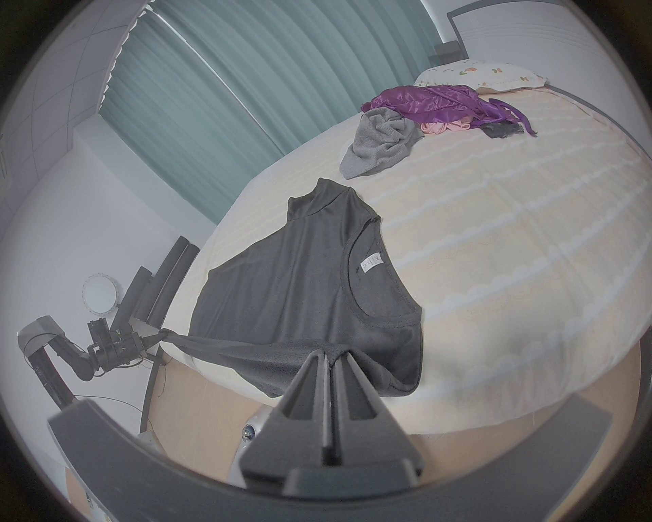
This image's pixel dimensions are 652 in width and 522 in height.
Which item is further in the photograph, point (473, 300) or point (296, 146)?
point (296, 146)

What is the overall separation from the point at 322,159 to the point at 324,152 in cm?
9.7

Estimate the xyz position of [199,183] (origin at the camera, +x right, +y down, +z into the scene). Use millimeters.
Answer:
(-1629, -997, 1838)

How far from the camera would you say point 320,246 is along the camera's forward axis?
32.8 cm

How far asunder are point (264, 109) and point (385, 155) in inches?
61.43

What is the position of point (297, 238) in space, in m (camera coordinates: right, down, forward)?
(-0.064, -0.049, 0.385)

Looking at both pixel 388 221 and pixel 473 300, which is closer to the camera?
pixel 473 300

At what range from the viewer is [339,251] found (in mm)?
291

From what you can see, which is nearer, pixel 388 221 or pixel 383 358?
pixel 383 358

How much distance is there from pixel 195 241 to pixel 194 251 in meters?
0.17

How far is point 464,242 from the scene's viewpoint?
0.613 feet

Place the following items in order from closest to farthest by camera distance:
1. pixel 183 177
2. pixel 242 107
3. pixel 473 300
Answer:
pixel 473 300
pixel 242 107
pixel 183 177

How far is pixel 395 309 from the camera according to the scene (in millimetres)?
191

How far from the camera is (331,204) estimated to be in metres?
0.38

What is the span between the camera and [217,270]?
1.788ft

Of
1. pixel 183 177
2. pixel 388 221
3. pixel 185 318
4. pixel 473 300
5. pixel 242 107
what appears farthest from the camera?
pixel 183 177

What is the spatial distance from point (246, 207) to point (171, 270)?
165.7cm

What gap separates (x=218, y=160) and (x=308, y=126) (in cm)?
110.7

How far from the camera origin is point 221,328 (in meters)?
0.35

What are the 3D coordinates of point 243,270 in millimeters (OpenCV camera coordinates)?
(-216, 25, 434)

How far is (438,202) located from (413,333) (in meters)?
0.20

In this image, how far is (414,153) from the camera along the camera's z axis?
348 mm

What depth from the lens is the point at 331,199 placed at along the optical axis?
392 mm
